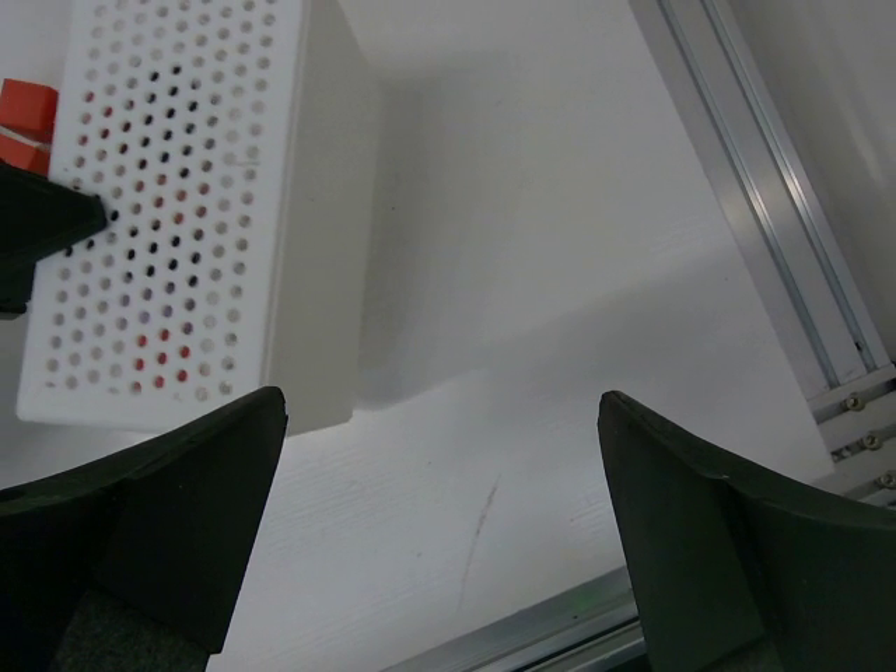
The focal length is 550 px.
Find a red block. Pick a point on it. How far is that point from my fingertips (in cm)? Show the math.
Where the fingertips would meet: pixel (438, 402), depth ≈ 14.9 cm
Red block: pixel (25, 104), depth ≈ 34.0 cm
Forward = object depth − fingertip depth = 34.0 − 14.9 = 19.1 cm
Right of the fingertips ≈ -26.6 cm
Down from the fingertips ≈ -16.1 cm
Straight-line distance = √(forward² + right² + down²) = √(19.1² + (-26.6)² + (-16.1)²) = 36.5 cm
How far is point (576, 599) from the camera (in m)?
0.358
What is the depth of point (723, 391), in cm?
36.4
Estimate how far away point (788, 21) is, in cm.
36.5
